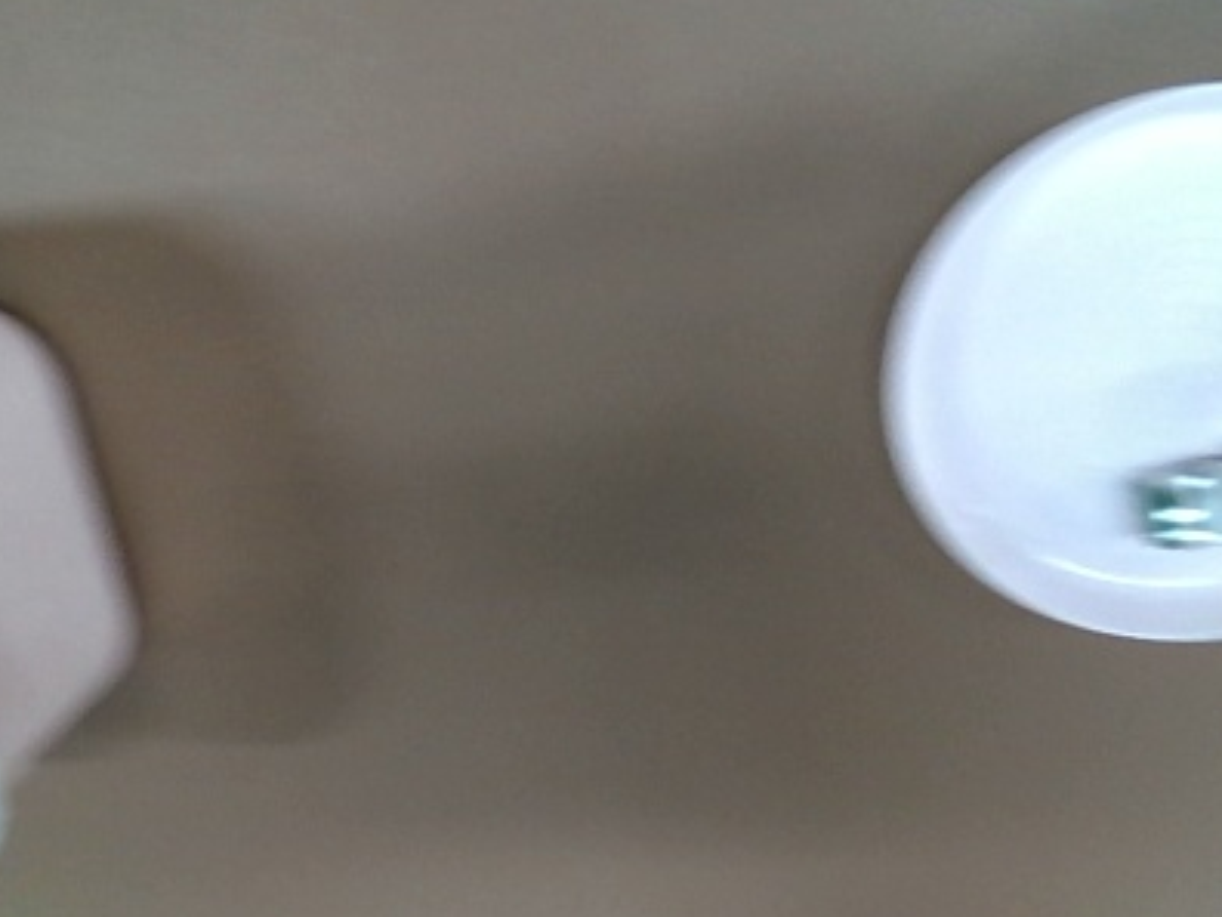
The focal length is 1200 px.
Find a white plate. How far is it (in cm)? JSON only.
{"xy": [1205, 267], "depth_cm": 37.5}
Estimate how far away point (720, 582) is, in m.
0.481
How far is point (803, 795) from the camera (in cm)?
51.1
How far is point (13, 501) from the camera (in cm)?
48.4
